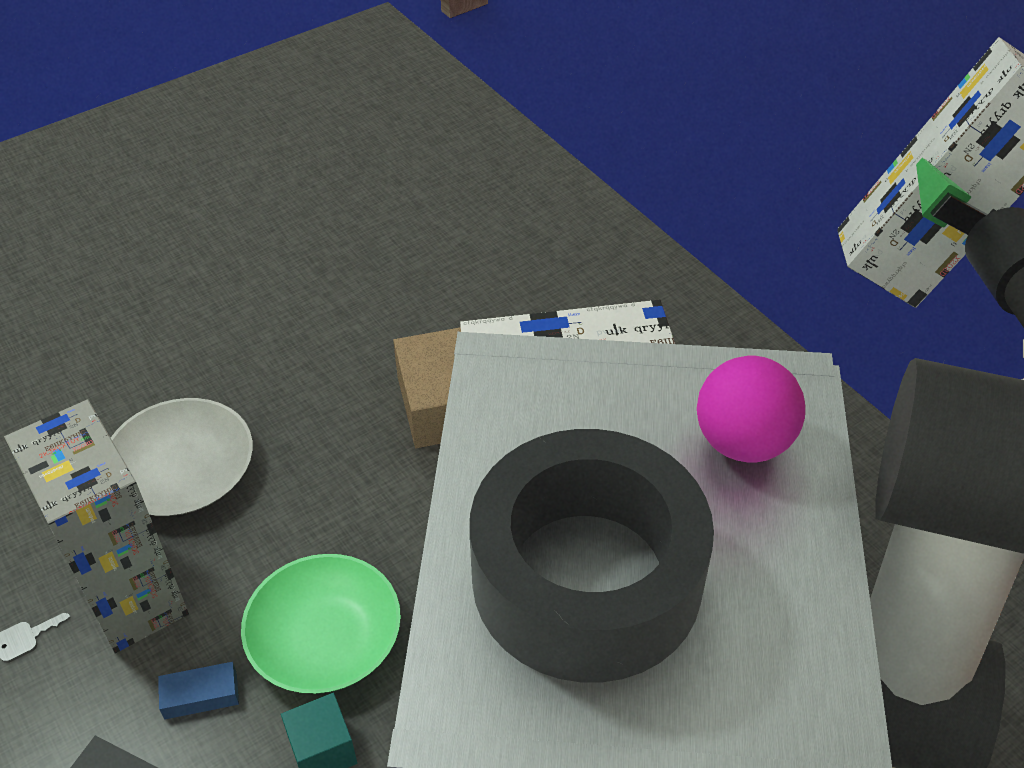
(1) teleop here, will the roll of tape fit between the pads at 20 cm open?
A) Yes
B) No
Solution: A
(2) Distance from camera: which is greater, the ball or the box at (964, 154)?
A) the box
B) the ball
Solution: A
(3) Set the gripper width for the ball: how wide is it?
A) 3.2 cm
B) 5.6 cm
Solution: B
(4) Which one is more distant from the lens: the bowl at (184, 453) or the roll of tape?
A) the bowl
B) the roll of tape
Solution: A
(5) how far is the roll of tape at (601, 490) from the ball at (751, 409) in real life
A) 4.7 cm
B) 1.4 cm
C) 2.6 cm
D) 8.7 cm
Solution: D
